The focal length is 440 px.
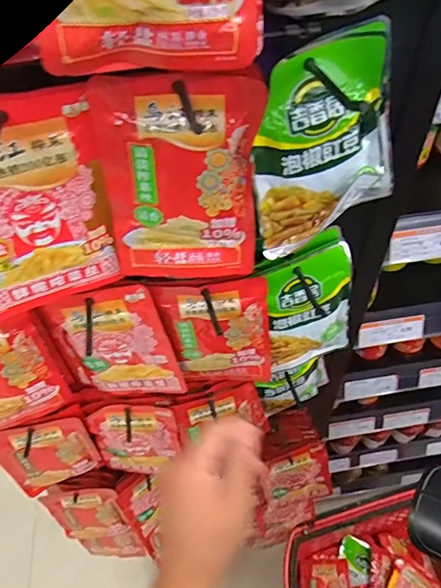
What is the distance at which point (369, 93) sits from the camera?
0.321 metres

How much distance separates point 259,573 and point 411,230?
40.74 inches

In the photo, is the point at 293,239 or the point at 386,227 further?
the point at 386,227

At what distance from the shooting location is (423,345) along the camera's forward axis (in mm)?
760

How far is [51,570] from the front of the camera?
4.447 feet

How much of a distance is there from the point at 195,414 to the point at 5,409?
0.211 m

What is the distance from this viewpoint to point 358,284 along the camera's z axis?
534 mm

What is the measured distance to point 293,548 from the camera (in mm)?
969

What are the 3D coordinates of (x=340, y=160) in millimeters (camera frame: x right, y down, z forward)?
(93, -103, 343)

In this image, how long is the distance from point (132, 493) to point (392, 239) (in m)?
0.498

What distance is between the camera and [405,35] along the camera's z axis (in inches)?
11.78

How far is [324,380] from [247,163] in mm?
432

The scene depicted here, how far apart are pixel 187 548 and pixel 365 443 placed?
0.827 m

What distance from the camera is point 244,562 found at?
3.821 feet

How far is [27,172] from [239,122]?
0.145 meters

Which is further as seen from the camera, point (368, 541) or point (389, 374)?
point (368, 541)

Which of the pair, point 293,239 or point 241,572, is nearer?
point 293,239

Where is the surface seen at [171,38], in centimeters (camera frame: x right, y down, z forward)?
(-2.5, -13.3, 23.1)

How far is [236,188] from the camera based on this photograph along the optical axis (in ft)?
1.091

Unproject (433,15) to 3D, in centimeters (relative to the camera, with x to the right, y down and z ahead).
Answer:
(14.2, -18.5, 29.5)

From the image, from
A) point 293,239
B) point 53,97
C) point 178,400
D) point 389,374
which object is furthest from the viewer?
point 389,374

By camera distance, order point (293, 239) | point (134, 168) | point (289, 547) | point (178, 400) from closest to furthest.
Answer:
point (134, 168)
point (293, 239)
point (178, 400)
point (289, 547)

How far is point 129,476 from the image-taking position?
0.643 meters
